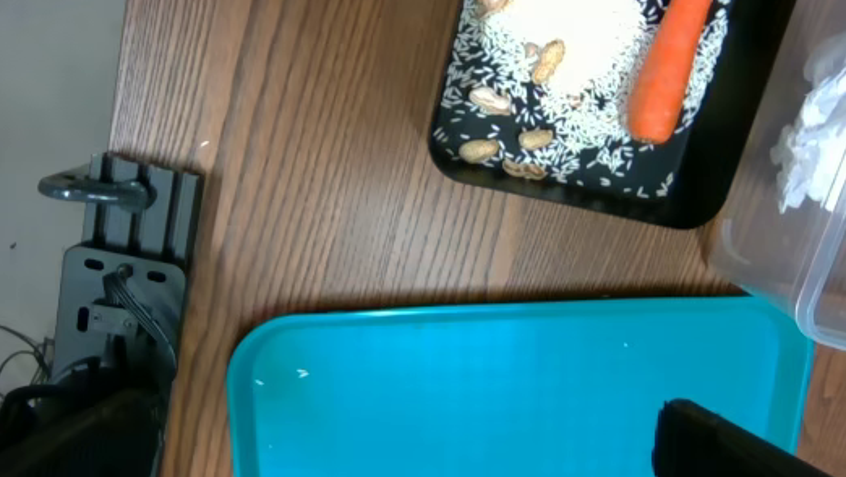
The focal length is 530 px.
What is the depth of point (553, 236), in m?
0.35
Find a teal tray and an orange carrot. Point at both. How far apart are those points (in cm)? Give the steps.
Teal tray: pixel (454, 416), depth: about 37.8 cm
Orange carrot: pixel (655, 103), depth: about 31.1 cm
Offset in the image plane: about 23.7 cm
Depth offset = 37.8 - 31.1 = 6.7 cm
Straight-line distance = sqrt(offset in the image plane^2 + depth offset^2) = sqrt(23.7^2 + 6.7^2) = 24.6 cm
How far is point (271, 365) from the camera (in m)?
0.36
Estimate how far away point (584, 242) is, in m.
0.36
